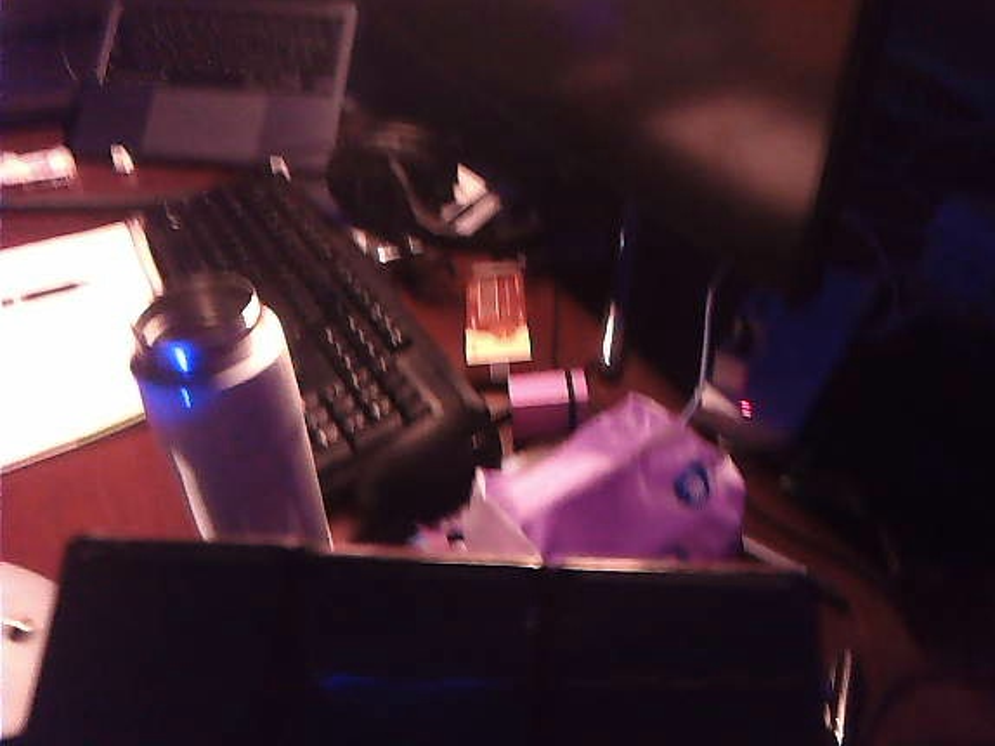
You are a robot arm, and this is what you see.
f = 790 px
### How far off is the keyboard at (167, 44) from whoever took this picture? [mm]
942 millimeters

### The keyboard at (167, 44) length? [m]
0.271 meters

